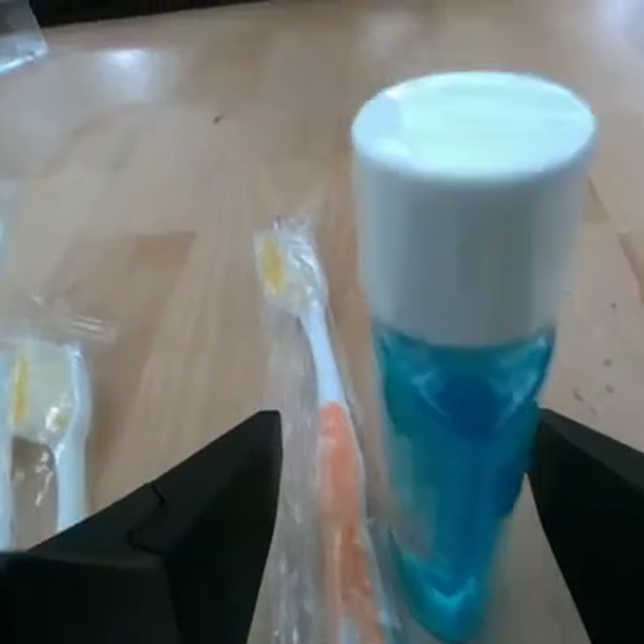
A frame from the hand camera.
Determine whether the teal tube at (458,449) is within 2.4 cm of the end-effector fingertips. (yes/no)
No.
